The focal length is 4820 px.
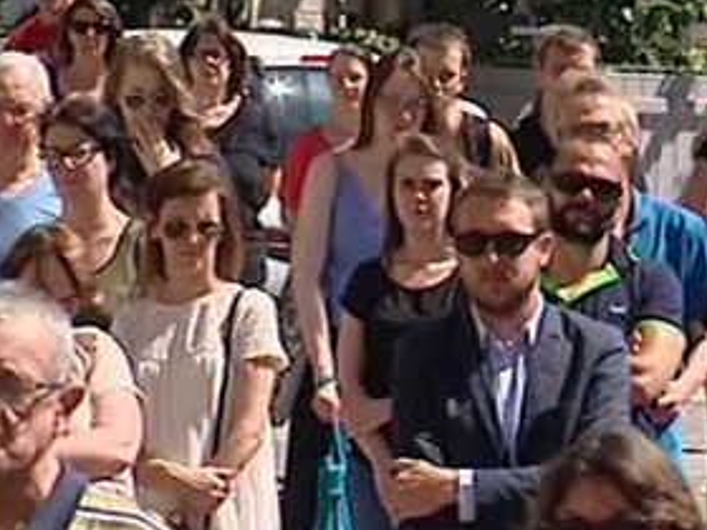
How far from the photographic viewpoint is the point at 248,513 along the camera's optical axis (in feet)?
37.5

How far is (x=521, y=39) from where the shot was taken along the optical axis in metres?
37.9

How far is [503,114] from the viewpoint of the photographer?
36247mm

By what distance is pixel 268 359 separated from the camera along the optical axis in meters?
11.3

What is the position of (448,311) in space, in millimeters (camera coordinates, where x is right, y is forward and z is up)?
(211, 10742, -104)

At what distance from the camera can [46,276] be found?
11162 mm

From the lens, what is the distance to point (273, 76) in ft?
83.9

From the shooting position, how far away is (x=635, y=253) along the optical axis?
11.9 m

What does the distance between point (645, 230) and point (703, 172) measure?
11.7ft

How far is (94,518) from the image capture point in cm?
724

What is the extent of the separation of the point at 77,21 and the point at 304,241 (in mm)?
3056

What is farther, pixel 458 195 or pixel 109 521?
pixel 458 195

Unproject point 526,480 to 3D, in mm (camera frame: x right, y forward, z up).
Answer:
(356, 9900, -444)

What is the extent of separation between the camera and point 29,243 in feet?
36.8

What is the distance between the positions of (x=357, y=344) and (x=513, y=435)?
4.42 feet

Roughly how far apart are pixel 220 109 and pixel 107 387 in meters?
6.57

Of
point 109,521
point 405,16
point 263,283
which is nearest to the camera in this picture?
point 109,521

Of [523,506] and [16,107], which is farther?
[16,107]

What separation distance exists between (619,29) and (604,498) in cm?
3196

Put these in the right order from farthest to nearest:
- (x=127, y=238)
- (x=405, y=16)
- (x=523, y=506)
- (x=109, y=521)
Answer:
(x=405, y=16), (x=127, y=238), (x=523, y=506), (x=109, y=521)

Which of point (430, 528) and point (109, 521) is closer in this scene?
point (109, 521)

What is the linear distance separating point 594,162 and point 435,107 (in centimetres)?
232

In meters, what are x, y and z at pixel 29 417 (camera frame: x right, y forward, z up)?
(-0.48, 7.21, -0.23)
